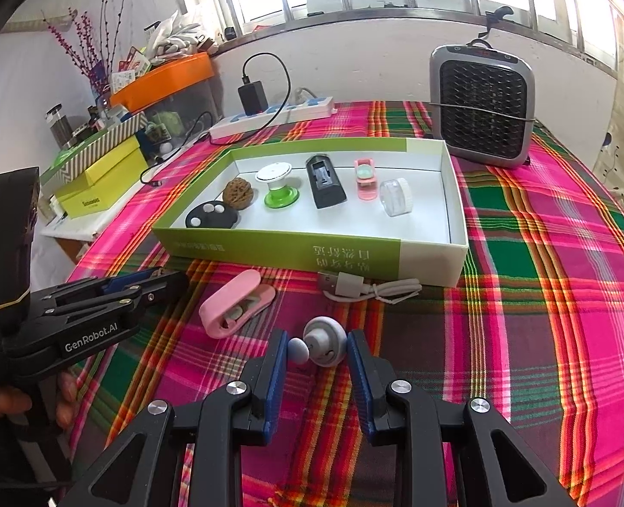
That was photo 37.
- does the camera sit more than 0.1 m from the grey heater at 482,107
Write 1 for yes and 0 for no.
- 1
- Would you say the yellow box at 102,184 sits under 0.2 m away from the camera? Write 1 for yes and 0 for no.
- 0
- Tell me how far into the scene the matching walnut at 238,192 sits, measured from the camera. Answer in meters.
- 0.237 m
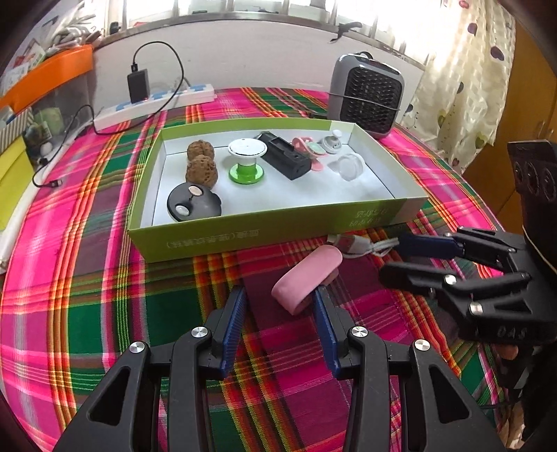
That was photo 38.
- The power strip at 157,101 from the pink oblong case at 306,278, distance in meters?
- 0.405 m
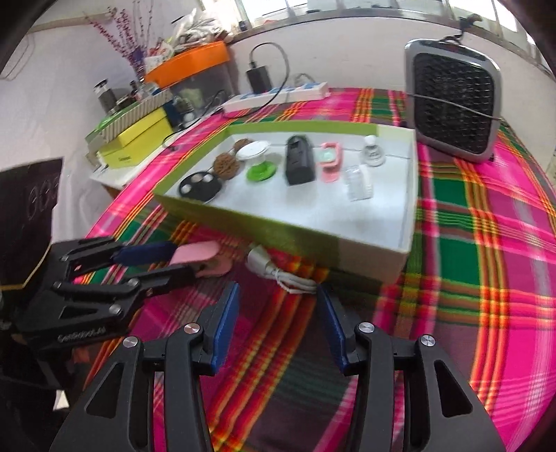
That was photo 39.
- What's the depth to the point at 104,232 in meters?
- 0.267 m
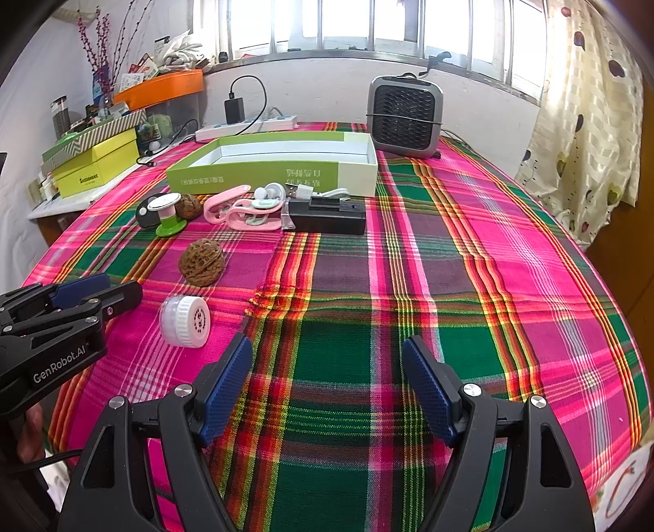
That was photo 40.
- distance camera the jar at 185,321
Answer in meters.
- 0.105 m
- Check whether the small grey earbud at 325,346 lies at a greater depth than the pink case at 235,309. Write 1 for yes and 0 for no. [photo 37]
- 0
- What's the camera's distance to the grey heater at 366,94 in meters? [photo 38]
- 0.241 m
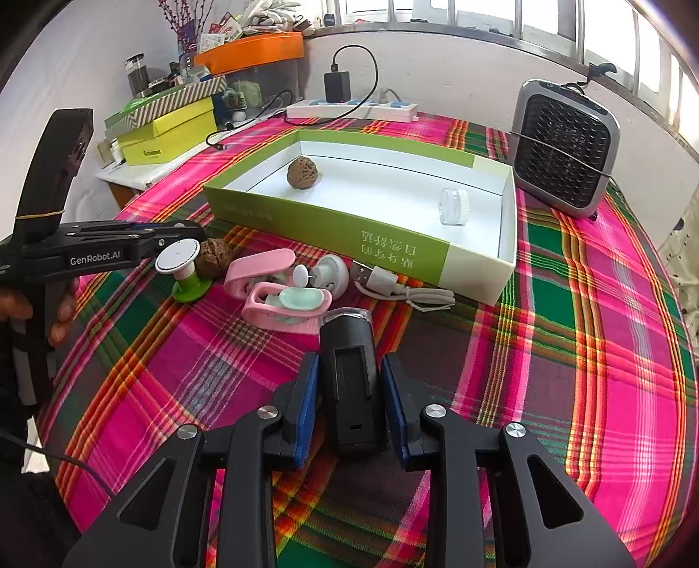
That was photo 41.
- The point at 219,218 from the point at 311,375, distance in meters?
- 0.187 m
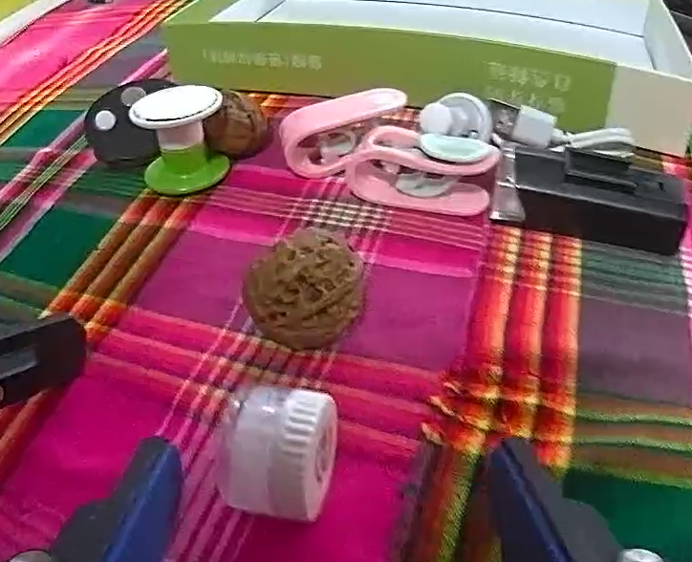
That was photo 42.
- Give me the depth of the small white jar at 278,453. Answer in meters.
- 0.106 m
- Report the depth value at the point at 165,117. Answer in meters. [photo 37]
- 0.501 m
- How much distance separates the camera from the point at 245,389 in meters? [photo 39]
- 0.098 m
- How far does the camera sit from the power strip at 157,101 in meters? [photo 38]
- 0.292 m
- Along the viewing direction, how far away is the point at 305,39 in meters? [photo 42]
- 0.235 m
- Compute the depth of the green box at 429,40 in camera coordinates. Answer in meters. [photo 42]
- 0.217 m
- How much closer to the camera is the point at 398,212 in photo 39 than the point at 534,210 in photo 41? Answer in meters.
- 0.065 m
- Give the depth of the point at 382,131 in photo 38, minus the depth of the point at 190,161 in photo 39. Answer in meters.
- 0.046 m
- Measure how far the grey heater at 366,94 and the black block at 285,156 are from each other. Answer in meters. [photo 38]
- 0.183 m
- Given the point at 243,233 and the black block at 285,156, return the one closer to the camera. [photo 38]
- the point at 243,233
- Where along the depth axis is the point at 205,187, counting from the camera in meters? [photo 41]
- 0.196 m
